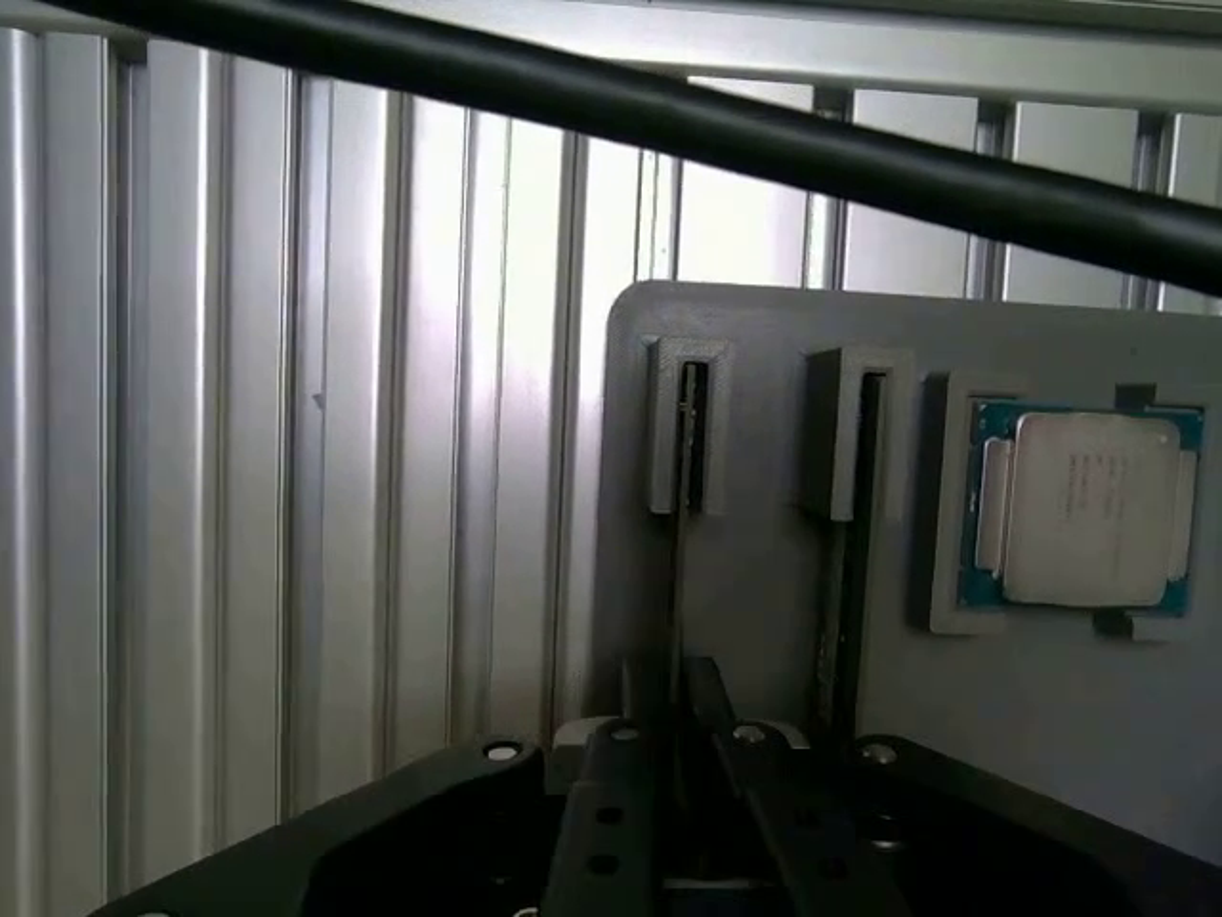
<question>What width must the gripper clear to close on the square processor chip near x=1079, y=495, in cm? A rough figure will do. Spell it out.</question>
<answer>Five centimetres</answer>
